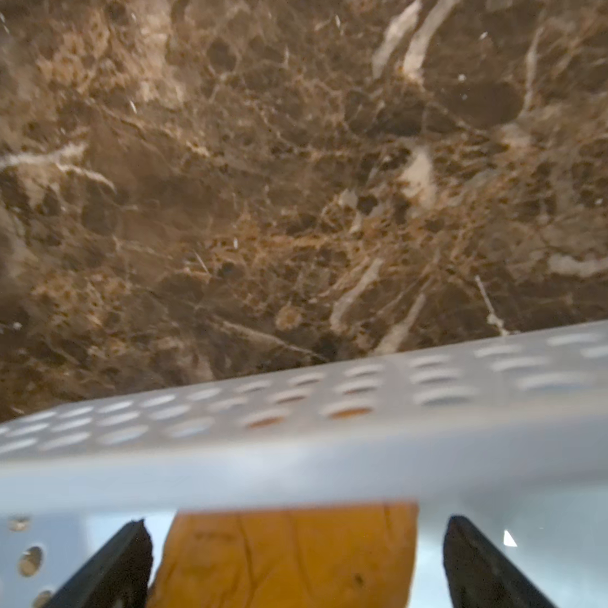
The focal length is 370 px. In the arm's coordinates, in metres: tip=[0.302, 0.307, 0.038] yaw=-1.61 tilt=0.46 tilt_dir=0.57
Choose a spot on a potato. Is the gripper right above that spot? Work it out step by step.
Potato: pixel (278, 584)
Where the gripper would land: (298, 539)
Error right in the image ≈ 0.004 m
Error up in the image ≈ 0.010 m (measured parallel to the ground, though from here the point appears below the landing spot)
Image right, in the arm's axes = (cos(yaw), sin(yaw)) = (cos(-1.61), sin(-1.61)) = (-0.039, -0.999)
Image up, in the arm's axes = (-sin(yaw), cos(yaw)) = (0.999, -0.039)
Move = error right × image right + error up × image up = 0.004 × (-0.039, -0.999) + 0.010 × (0.999, -0.039) = (0.010, -0.004) m
Target = tip + move = (0.302, 0.307) + (0.010, -0.004) = (0.312, 0.303) m
Distance to move = √(0.010² + (-0.004)²) = 0.011 m
Lined up (within 0.02 m)? 0.011 < 0.02, so yes
